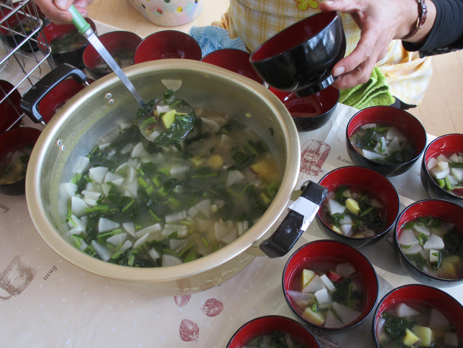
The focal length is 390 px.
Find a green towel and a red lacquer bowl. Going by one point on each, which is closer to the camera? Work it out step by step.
Green towel: pixel (368, 92), depth: about 65.6 cm
Red lacquer bowl: pixel (331, 254), depth: about 47.1 cm
Comparison: 47.1 < 65.6
Closer: red lacquer bowl
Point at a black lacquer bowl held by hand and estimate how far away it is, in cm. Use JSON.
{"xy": [302, 55], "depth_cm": 42.4}
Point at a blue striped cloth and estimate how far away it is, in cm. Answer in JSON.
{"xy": [215, 39], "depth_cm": 79.7}
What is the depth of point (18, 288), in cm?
48.9
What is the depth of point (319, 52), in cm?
43.2
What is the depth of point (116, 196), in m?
0.524
